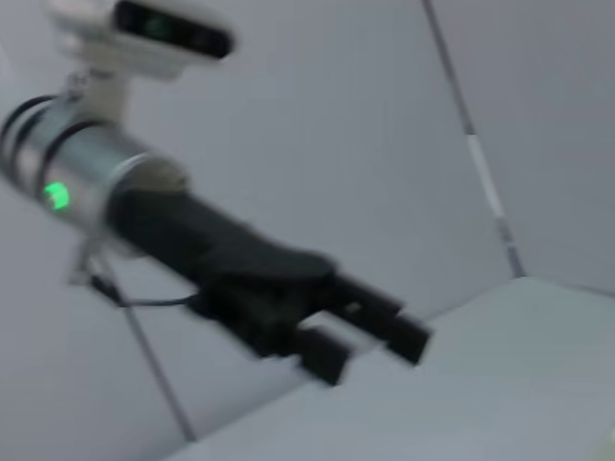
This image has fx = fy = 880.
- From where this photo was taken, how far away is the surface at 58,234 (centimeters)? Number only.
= 85.6
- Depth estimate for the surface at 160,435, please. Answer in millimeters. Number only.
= 911
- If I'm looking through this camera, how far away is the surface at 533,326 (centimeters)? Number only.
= 82.7
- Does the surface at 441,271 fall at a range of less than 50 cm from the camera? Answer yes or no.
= No.
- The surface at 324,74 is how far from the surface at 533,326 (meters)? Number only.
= 0.327
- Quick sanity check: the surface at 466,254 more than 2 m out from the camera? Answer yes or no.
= No.
